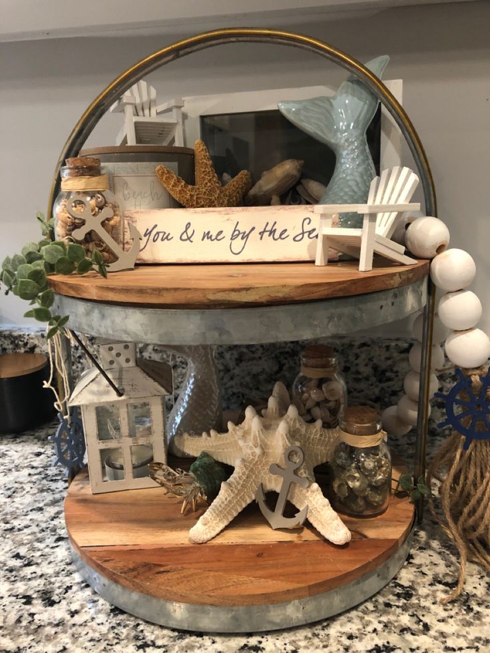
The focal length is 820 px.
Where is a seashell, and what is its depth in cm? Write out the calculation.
Location: (275, 182)
Endpoints: (246, 204), (302, 161)
Size in pixels = sqrt((302 - 246)^2 + (204 - 161)^2) = 71 px
Real size ≈ 6.9 cm
Depth = focal length * real size / size in pixels = 820 * 6.9 / 71 = 79.7 cm
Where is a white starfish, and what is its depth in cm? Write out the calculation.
Location: (257, 462)
Endpoints: (176, 452), (327, 459)
Size in pixels = sqrt((327 - 176)^2 + (459 - 452)^2) = 151 px
Real size ≈ 13.4 cm
Depth = focal length * real size / size in pixels = 820 * 13.4 / 151 = 72.8 cm
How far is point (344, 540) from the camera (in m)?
0.681
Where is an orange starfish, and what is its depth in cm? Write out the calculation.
Location: (204, 184)
Endpoints: (156, 176), (249, 190)
Size in pixels = sqrt((249 - 156)^2 + (190 - 176)^2) = 94 px
Real size ≈ 8.8 cm
Depth = focal length * real size / size in pixels = 820 * 8.8 / 94 = 76.8 cm
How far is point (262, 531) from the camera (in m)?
0.712
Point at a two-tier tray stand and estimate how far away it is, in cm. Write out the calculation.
Location: (240, 313)
Endpoints: (226, 630), (267, 33)
Size in pixels = sqrt((267 - 226)^2 + (630 - 33)^2) = 598 px
Real size ≈ 48.4 cm
Depth = focal length * real size / size in pixels = 820 * 48.4 / 598 = 66.4 cm
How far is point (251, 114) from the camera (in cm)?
83.3
